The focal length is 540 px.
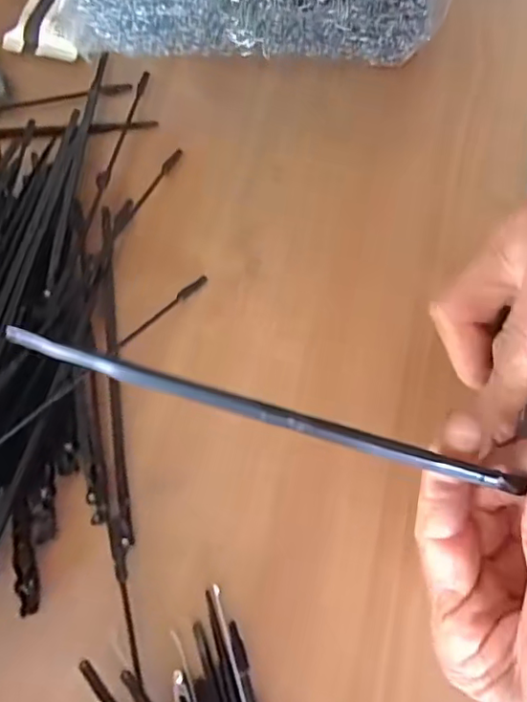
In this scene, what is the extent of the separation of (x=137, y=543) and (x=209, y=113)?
247 mm

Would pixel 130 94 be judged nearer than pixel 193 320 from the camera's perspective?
No

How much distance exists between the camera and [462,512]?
7.60 inches

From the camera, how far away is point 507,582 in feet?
0.66

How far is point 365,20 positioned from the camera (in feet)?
0.95

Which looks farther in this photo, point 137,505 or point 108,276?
point 108,276

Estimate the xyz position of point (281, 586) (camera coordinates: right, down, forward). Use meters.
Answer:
(0.012, 0.106, 0.277)

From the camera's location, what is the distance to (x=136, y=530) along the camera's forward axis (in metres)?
0.28

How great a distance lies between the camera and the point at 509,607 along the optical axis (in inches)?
7.69

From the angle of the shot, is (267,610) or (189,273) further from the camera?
(189,273)

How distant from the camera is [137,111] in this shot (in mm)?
341

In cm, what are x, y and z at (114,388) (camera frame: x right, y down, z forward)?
(-7.3, 1.5, 29.9)

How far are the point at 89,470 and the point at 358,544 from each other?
0.14m

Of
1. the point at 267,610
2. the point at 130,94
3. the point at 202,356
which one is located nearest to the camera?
the point at 267,610

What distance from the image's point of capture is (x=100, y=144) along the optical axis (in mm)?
338

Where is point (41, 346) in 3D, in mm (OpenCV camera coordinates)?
(-65, -4, 176)

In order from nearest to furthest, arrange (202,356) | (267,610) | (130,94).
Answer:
1. (267,610)
2. (202,356)
3. (130,94)

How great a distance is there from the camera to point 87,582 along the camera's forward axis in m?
0.28

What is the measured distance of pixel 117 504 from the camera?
286mm

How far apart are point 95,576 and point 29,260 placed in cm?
16.1

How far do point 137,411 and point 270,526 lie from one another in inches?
3.46

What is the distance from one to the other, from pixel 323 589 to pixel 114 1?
33.8 cm

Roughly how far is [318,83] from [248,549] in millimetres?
273
